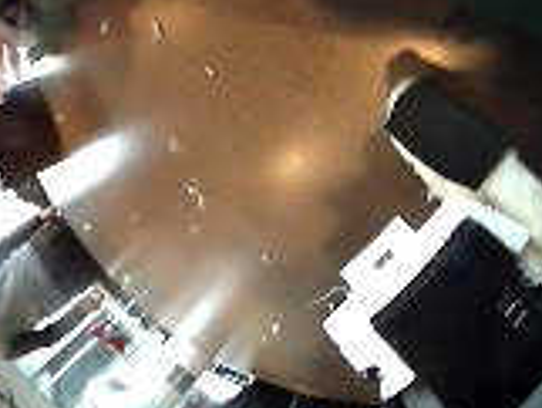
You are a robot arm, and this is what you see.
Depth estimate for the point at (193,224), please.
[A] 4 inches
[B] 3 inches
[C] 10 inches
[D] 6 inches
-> [D]
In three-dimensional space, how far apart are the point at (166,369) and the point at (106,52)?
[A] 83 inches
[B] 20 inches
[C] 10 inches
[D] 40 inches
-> [B]
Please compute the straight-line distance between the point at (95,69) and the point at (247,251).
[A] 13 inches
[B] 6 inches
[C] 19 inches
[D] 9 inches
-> [B]
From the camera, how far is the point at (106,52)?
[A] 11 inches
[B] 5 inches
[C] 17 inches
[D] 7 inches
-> [B]
